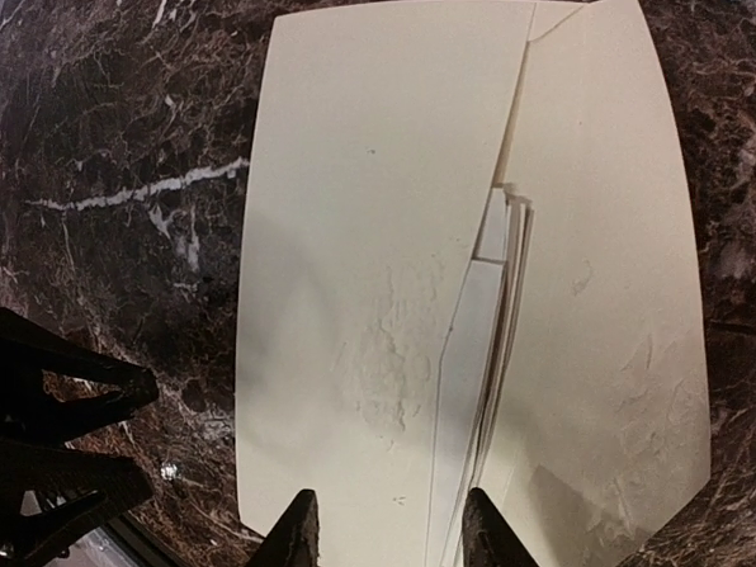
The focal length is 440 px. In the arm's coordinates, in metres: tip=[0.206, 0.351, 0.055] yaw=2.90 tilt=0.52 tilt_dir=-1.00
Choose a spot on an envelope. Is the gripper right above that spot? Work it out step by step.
Envelope: at (405, 109)
Where the gripper would land: (441, 440)
Offset right in the image ≈ -0.011 m
Offset up in the image ≈ 0.102 m
Image right, in the arm's axes = (cos(yaw), sin(yaw)) = (cos(2.90), sin(2.90)) = (-0.971, 0.239)
Image up, in the arm's axes = (-sin(yaw), cos(yaw)) = (-0.239, -0.971)
Move = offset right * image right + offset up * image up = -0.011 * (-0.971, 0.239) + 0.102 * (-0.239, -0.971) = (-0.014, -0.102) m
New position = tip + move = (0.206, 0.351) + (-0.014, -0.102) = (0.192, 0.249) m
Length of the move = sqrt((-0.014)^2 + (-0.102)^2) = 0.103 m
Lined up (within 0.02 m)? 0.103 >= 0.02, so no
